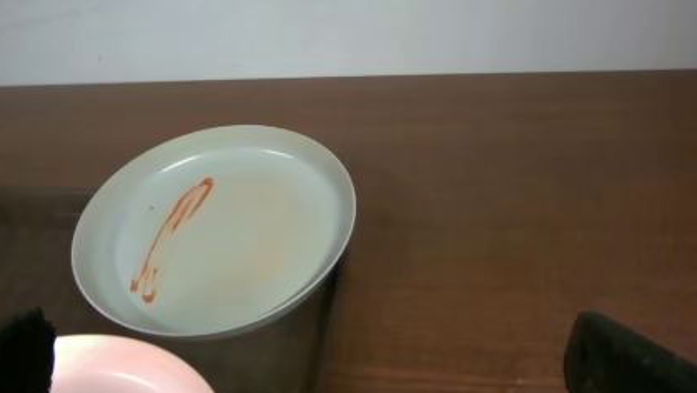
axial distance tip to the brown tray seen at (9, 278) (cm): 22.2
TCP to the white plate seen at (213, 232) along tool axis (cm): 24.9
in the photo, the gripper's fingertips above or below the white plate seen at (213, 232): below
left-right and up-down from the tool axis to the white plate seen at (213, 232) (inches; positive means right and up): (-2.7, -5.9)
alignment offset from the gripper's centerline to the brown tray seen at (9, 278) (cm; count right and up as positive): (-20.6, -17.0)
